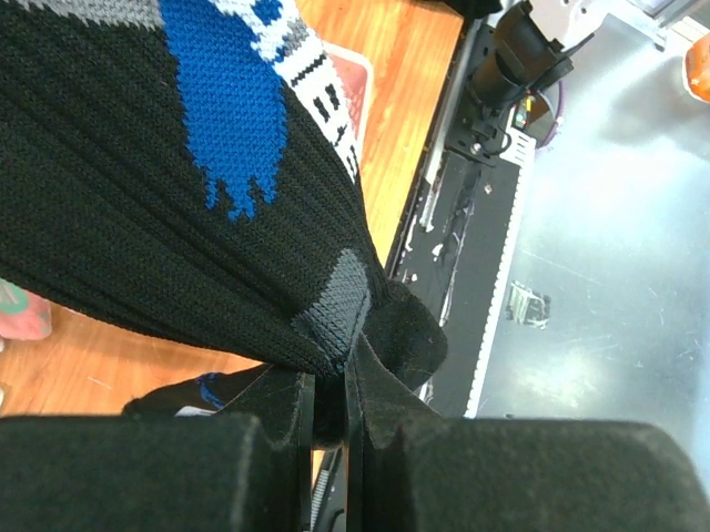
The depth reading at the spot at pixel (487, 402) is 0.52 meters.
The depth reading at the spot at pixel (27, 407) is 0.38 meters.
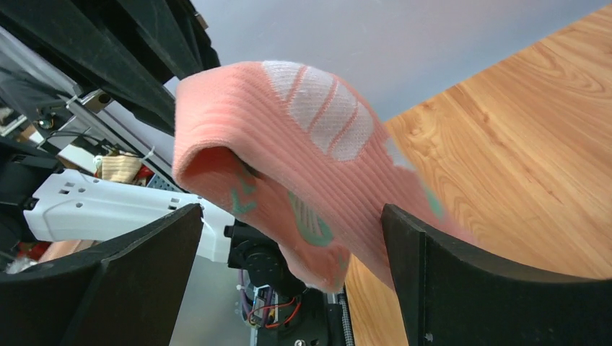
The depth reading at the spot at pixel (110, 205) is 0.31 meters.
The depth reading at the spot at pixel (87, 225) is 0.30 meters.
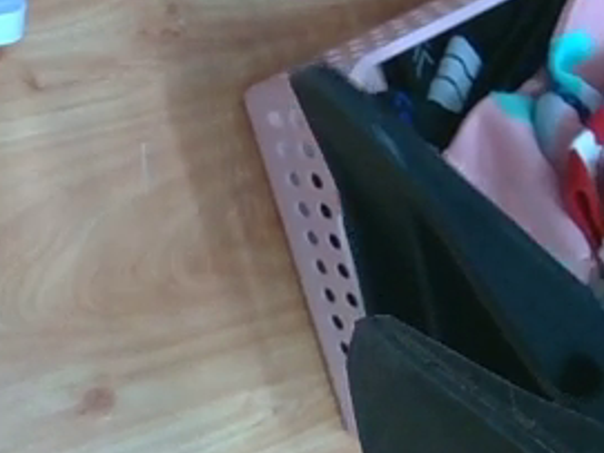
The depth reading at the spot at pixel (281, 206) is 0.47 meters.
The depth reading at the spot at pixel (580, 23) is 0.52 meters.
